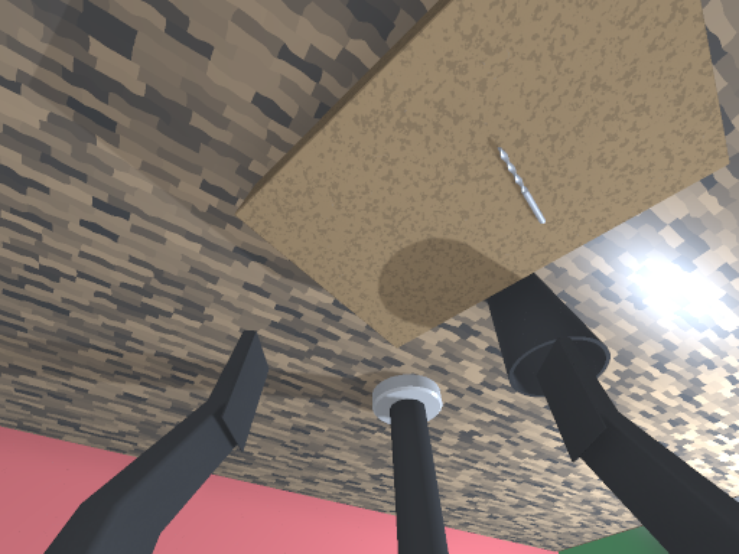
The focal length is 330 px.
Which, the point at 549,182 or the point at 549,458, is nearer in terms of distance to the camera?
the point at 549,182

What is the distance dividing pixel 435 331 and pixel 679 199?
0.789ft

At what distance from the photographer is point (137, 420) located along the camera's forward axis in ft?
1.525

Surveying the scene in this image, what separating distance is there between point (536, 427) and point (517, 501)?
292 millimetres

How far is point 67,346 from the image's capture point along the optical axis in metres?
0.371

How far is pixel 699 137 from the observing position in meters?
0.190

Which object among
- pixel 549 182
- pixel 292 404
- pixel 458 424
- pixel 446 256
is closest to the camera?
pixel 549 182

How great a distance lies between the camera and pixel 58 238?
28.7 cm

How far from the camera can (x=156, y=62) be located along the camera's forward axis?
0.211m

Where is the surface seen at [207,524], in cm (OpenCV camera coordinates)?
(-25.9, 39.5, 52.2)

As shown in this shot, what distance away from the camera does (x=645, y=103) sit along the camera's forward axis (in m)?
0.179

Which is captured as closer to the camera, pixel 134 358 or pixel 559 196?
pixel 559 196

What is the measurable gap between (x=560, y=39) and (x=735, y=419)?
640 millimetres

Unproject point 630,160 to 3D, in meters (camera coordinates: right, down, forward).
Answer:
(0.157, -0.070, 0.198)

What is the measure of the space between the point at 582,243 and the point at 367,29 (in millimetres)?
202

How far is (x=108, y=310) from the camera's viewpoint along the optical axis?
339 mm

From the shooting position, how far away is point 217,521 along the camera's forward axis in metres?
0.531

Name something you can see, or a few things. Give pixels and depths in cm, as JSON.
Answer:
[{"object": "box", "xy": [439, 175], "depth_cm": 20.2}, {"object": "cup", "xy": [534, 326], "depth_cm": 24.4}]
